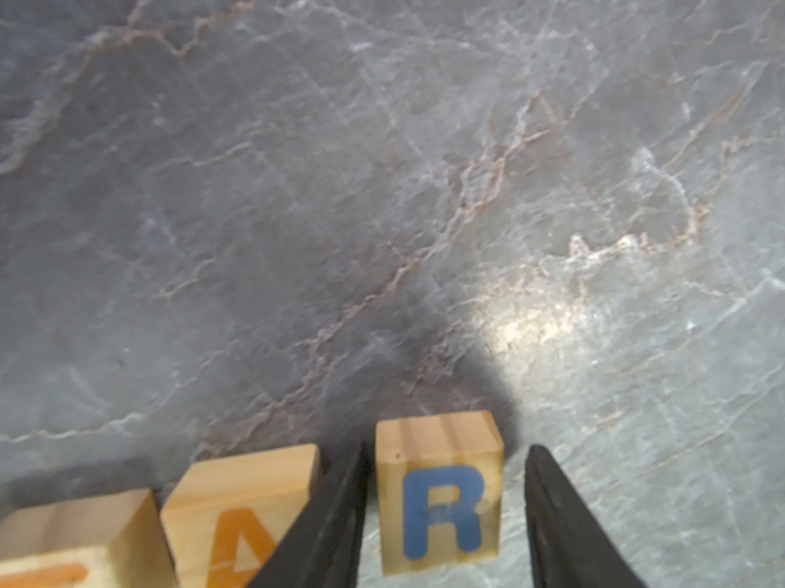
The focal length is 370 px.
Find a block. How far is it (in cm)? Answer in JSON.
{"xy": [439, 456], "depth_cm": 8.3}
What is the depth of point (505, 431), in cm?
10.0
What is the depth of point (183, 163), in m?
0.076
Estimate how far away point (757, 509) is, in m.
0.121
